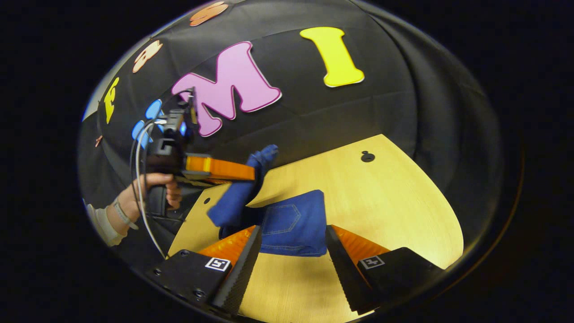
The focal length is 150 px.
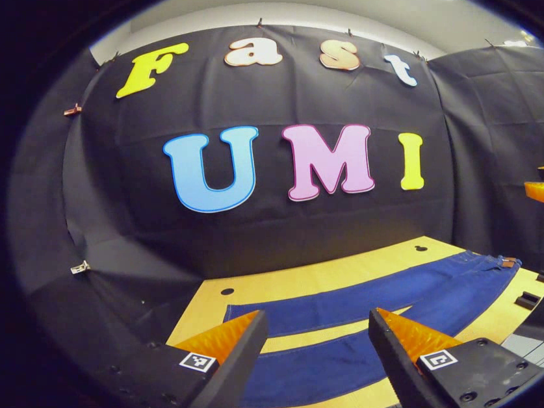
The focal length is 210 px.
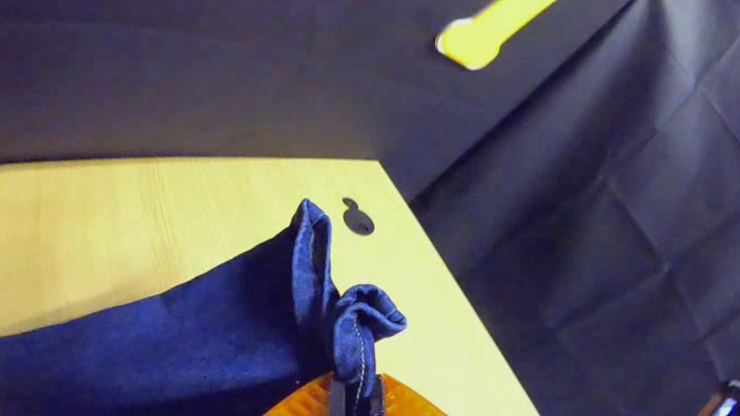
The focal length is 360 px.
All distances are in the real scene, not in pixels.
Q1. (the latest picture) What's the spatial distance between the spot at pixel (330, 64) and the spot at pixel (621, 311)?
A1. ~79.6 cm.

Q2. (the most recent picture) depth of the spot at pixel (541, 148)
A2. ~71.1 cm.

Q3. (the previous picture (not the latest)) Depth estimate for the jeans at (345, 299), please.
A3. ~50.7 cm.

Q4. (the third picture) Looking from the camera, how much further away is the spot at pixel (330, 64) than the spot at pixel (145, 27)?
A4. ~13.3 cm.

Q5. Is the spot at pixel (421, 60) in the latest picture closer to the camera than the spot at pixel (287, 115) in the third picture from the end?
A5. Yes.

